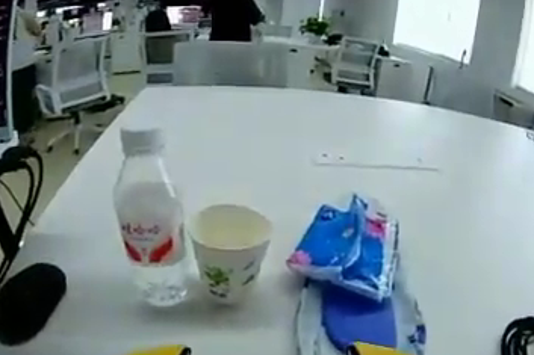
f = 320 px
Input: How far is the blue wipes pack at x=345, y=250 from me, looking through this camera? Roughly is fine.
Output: Somewhere near 13 inches.
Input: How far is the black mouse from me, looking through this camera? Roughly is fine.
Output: Somewhere near 10 inches.
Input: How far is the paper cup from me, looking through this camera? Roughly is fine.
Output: Somewhere near 11 inches.
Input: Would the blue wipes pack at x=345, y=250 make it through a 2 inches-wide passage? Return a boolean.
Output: False
